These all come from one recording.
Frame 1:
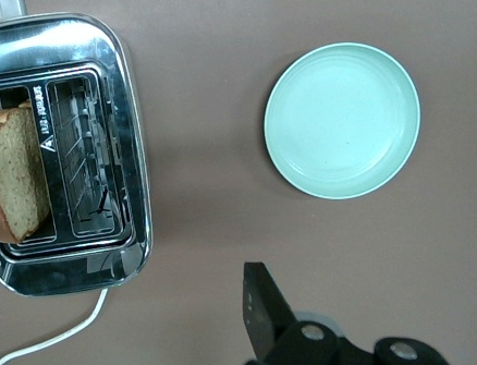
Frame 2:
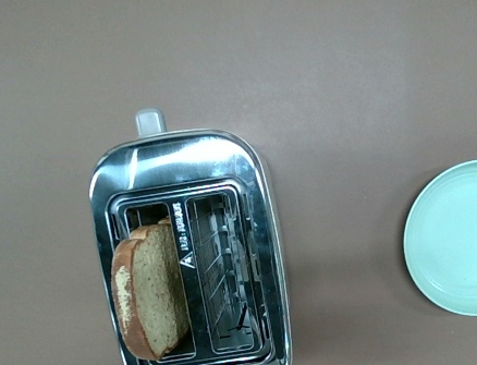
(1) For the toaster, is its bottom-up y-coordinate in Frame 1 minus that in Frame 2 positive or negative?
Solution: positive
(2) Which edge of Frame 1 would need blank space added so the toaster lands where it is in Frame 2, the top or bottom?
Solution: top
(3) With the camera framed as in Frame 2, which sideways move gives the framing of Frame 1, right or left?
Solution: right
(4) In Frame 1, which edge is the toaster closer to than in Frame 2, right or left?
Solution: left
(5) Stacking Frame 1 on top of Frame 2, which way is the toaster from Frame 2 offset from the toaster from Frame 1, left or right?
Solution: right
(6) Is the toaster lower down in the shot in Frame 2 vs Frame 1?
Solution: yes
